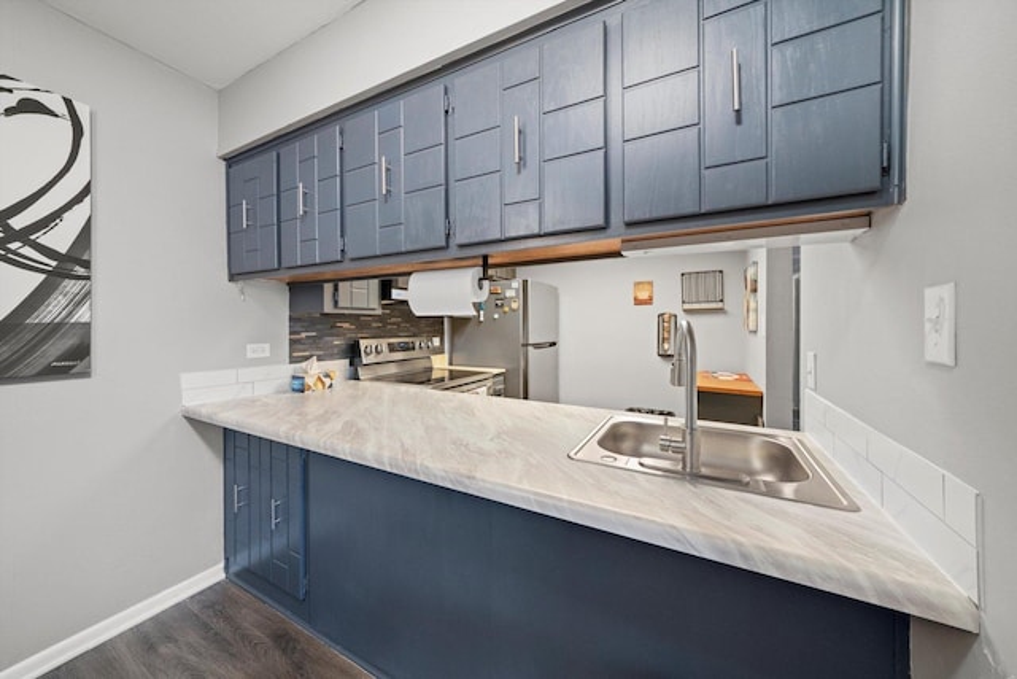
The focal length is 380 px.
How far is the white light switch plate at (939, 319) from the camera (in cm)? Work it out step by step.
Opposite edges: (939, 284), (939, 365)
Actual size ≈ 13.3 cm
Size in pixels = 365 - 284 = 81 px
Distance from the camera = focal length · actual size / size in pixels = 380 · 13.3 / 81 = 62.4 cm
